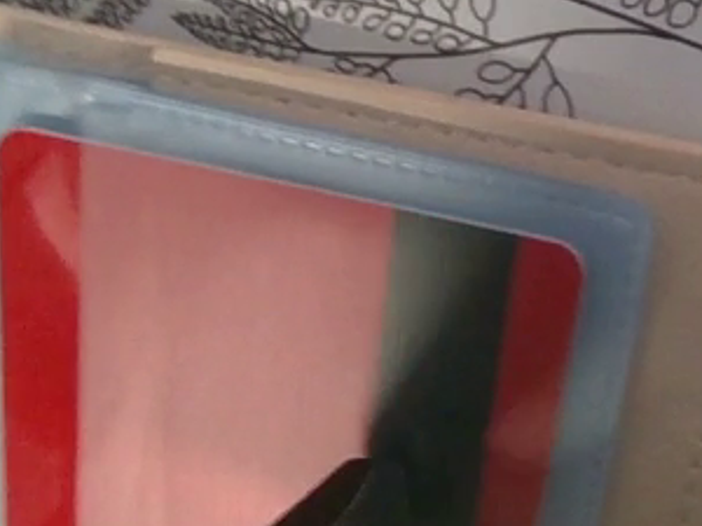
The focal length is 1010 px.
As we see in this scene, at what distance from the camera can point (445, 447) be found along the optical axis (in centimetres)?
10.0

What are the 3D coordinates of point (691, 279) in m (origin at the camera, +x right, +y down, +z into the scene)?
(0.031, 0.002, 0.088)

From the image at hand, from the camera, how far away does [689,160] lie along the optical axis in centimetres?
8.5

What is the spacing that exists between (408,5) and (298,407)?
0.133ft

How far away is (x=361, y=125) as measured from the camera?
0.306ft

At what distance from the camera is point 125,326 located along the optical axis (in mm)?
108

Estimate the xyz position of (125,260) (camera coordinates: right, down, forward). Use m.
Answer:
(-0.021, -0.001, 0.105)

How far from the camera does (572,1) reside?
84 mm

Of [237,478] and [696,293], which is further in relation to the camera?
[237,478]

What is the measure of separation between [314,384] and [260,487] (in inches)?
0.55

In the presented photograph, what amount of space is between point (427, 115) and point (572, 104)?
0.044 ft

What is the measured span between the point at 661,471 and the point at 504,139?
35mm

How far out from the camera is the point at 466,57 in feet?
0.295

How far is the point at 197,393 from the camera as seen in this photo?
0.353ft

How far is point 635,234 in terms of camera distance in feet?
0.285

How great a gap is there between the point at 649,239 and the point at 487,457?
0.027m

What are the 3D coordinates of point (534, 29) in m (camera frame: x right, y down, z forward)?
(0.016, -0.021, 0.087)

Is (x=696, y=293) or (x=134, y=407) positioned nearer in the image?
(x=696, y=293)

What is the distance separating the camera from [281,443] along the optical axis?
0.106 meters

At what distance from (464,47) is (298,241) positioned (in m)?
0.024
